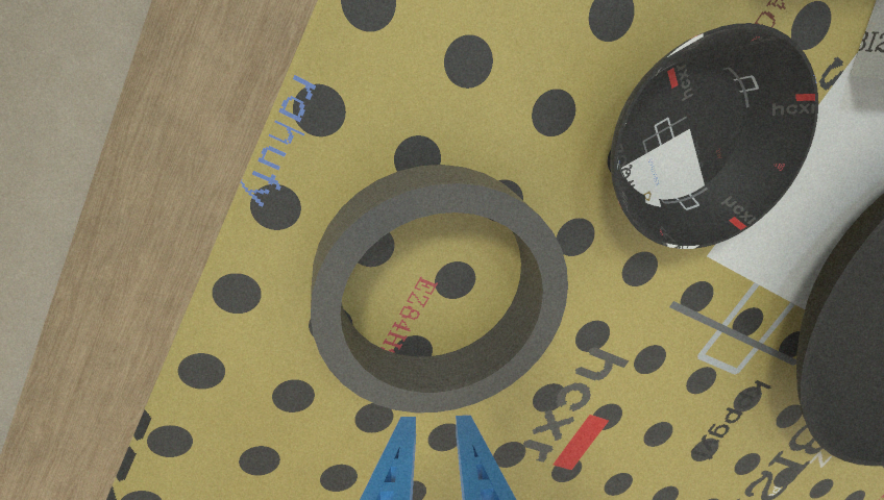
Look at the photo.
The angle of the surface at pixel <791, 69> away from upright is 24 deg.
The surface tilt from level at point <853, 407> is 42 deg.
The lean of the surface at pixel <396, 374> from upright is 0 deg.
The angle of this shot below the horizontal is 63 deg.
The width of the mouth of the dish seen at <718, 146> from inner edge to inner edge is 8 cm.
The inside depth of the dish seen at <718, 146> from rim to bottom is 2 cm.
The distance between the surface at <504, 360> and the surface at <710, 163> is 12 cm.
